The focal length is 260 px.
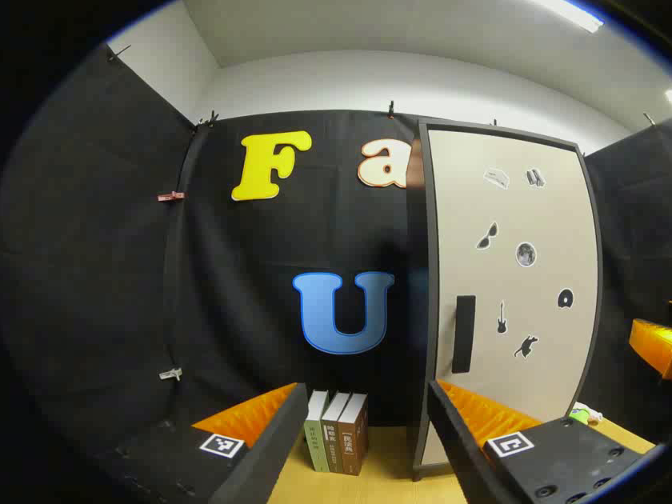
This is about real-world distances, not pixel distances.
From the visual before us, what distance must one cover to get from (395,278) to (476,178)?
494 millimetres

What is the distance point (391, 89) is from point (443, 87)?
0.262 m

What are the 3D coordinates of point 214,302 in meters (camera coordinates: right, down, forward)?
(-0.417, 0.184, 0.782)

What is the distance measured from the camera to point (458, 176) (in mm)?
384

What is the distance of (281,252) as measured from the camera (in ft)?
2.724

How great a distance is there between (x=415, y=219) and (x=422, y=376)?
36.5 centimetres

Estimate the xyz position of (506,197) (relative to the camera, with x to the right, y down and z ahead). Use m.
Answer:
(0.291, -0.113, 0.362)

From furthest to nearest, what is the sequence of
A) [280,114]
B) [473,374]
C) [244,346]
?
[280,114] > [244,346] > [473,374]

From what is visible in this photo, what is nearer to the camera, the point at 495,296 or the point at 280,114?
the point at 495,296

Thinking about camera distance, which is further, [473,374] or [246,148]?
[246,148]

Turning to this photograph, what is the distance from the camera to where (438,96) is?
2.924 ft

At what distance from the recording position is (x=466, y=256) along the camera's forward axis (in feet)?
1.202

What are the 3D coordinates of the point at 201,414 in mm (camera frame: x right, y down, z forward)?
(-541, 678, 680)

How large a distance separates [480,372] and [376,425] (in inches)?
25.27

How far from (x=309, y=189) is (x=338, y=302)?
17.61 inches

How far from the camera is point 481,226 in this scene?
36.6cm

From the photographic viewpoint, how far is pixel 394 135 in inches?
34.59

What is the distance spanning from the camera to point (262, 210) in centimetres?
84.4

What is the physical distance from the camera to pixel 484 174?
37.4cm

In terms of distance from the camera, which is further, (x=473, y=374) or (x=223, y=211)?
(x=223, y=211)

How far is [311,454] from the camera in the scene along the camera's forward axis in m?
0.440

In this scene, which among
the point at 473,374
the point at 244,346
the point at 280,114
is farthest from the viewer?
the point at 280,114

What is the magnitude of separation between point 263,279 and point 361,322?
358mm
